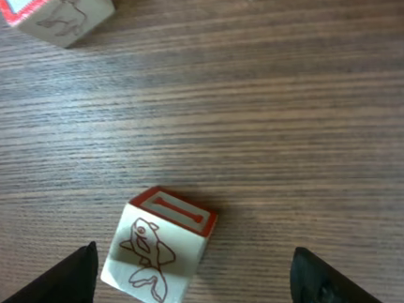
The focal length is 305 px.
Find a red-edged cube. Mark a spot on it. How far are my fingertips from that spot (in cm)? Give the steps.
Where the fingertips would meet: at (193, 261), depth ≈ 9.5 cm
Red-edged cube: at (164, 250), depth ≈ 9.8 cm
Forward = object depth − fingertip depth = 9.8 − 9.5 = 0.3 cm
Right of the fingertips ≈ -0.9 cm
Down from the fingertips ≈ -0.3 cm
Total distance = √(forward² + right² + down²) = √(0.3² + (-0.9)² + (-0.3)²) = 1.0 cm
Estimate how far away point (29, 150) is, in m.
0.143
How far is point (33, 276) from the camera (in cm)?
14.7
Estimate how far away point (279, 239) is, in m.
0.123
